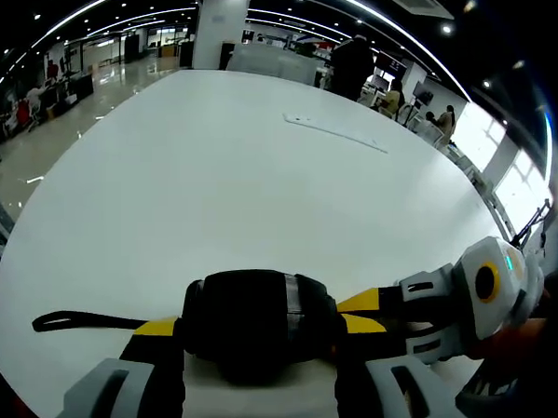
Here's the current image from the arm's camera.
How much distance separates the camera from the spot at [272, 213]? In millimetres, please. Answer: Approximately 213 mm.
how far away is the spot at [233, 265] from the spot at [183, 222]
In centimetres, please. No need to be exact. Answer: Approximately 7 cm.
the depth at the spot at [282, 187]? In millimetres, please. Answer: Approximately 244 mm.
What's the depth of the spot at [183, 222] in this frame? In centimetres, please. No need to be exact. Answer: Approximately 18 cm.
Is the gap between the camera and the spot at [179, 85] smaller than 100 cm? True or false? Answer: True.
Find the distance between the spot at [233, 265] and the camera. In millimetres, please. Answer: Approximately 164 mm.
